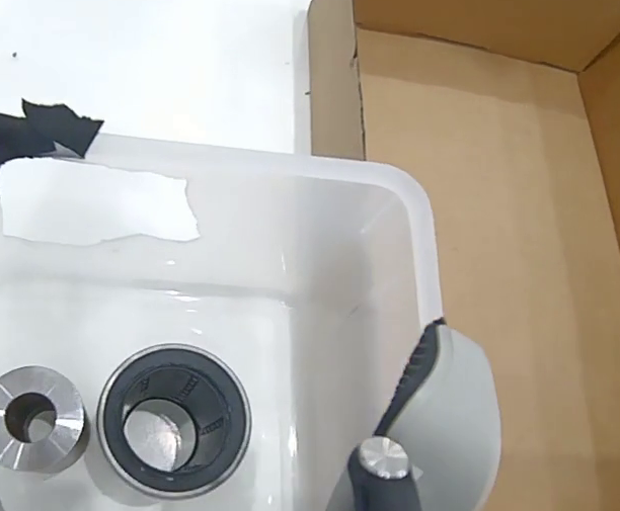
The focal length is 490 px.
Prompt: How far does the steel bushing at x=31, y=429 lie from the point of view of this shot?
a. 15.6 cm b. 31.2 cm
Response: a.

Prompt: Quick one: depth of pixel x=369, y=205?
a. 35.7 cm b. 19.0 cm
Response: b.

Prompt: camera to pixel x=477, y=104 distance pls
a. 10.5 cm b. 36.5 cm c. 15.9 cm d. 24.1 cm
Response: b.

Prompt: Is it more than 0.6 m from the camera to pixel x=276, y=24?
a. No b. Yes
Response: a.

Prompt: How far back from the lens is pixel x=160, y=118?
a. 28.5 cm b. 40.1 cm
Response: a.

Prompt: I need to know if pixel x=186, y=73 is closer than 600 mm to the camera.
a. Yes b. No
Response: a.

